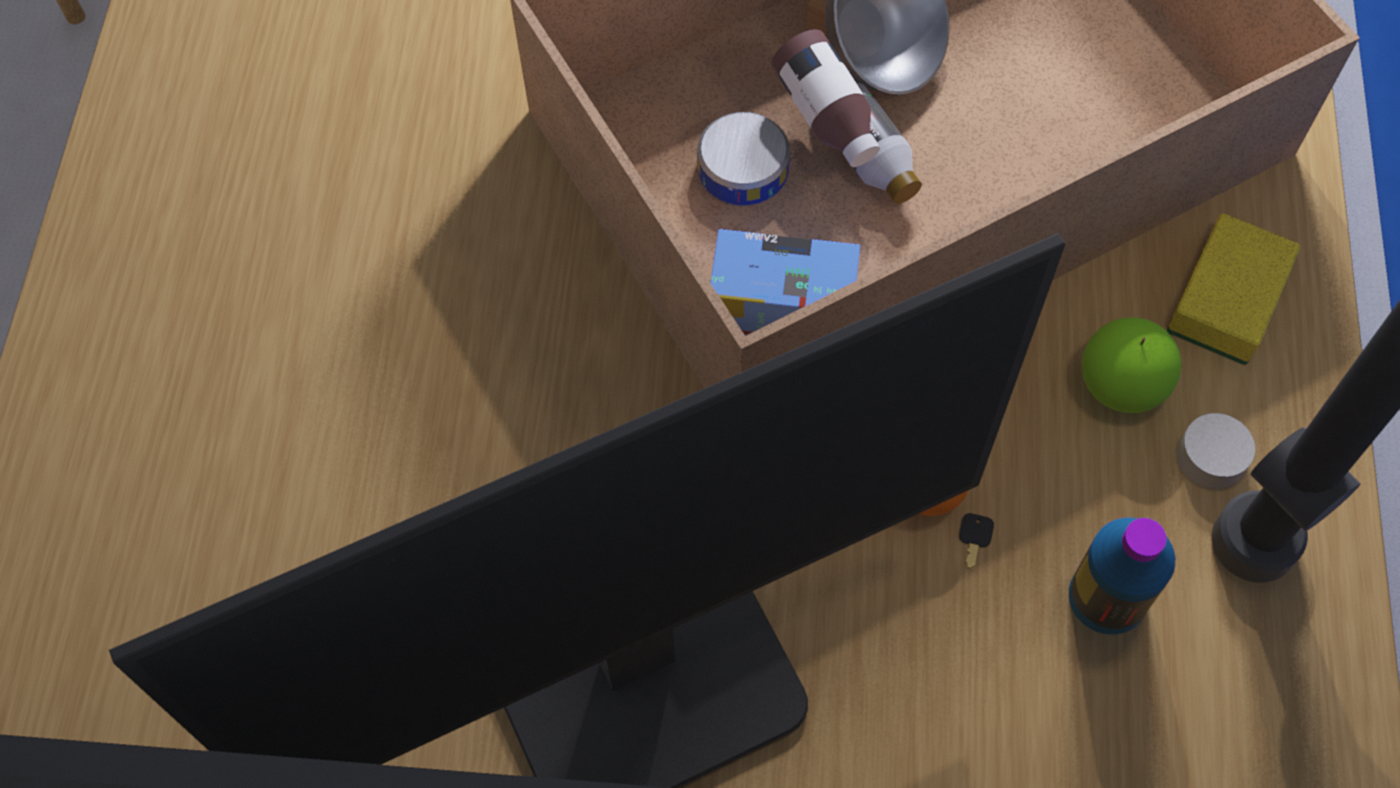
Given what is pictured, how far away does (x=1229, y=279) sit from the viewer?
1.427 meters

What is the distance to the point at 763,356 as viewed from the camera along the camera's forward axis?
128.5 centimetres

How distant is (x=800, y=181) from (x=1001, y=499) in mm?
356

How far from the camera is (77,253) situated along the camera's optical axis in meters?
1.496

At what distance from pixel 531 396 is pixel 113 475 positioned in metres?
0.360

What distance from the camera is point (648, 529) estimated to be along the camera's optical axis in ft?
3.329

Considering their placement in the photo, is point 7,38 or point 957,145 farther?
point 7,38

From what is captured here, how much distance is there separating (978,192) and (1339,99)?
1.055 metres

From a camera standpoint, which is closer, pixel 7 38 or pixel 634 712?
pixel 634 712

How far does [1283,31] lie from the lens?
1.454 metres

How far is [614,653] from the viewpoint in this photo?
1.190 m

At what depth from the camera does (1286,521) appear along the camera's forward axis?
1.263m

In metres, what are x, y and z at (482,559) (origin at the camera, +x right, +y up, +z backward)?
(-0.124, -0.094, -0.936)

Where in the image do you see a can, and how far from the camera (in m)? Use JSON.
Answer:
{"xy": [743, 158], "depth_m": 1.490}

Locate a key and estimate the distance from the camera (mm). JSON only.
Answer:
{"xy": [975, 534], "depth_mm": 1362}

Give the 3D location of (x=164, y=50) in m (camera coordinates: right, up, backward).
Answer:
(-0.521, 0.334, -1.599)

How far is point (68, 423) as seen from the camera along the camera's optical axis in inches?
55.85

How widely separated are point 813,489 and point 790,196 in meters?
0.489

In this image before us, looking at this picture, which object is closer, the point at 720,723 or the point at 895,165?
the point at 720,723
